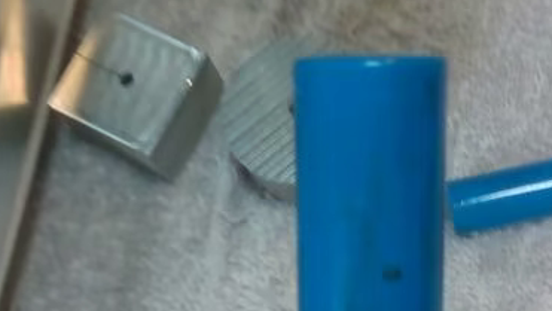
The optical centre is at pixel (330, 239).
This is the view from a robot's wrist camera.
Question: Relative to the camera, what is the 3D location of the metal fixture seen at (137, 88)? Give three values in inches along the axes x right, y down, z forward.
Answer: (-2.5, -1.9, 11.6)

